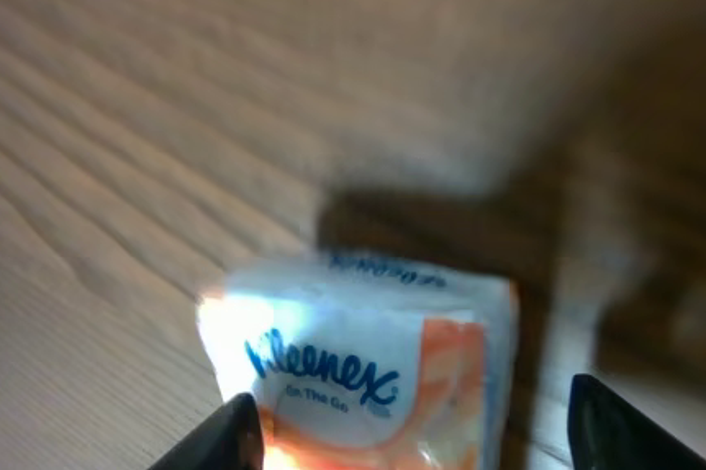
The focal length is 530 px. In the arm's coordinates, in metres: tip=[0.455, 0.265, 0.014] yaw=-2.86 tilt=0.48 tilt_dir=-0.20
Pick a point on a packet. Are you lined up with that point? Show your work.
Packet: pixel (362, 338)
Spot straight below the gripper: (398, 430)
Error right in the picture ≈ -0.004 m
Error up in the picture ≈ 0.020 m
Picture right, in the arm's axes = (cos(yaw), sin(yaw)) = (cos(-2.86), sin(-2.86)) = (-0.961, -0.278)
Picture up, in the arm's axes = (-sin(yaw), cos(yaw)) = (0.278, -0.961)
Move = error right × picture right + error up × picture up = -0.004 × (-0.961, -0.278) + 0.020 × (0.278, -0.961) = (0.009, -0.018) m
Target = tip + move = (0.455, 0.265) + (0.009, -0.018) = (0.464, 0.247) m
Length of the move = √(0.009² + (-0.018)²) = 0.02012 m
Lined up (within 0.02 m)? 0.02012 ≥ 0.02, so no
